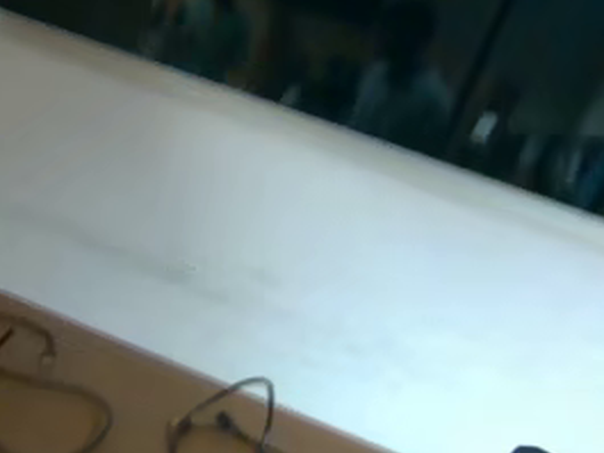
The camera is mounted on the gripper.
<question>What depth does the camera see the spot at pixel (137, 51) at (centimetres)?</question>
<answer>99.1</answer>
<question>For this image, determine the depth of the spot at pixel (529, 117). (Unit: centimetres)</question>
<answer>100.5</answer>
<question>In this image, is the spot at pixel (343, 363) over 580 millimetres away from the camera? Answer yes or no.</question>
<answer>yes</answer>
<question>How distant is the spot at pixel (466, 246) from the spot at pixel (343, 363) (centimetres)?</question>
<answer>22.4</answer>
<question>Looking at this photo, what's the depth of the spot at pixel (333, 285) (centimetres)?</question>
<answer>102.1</answer>
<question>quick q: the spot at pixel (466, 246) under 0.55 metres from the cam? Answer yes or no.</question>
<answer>no</answer>
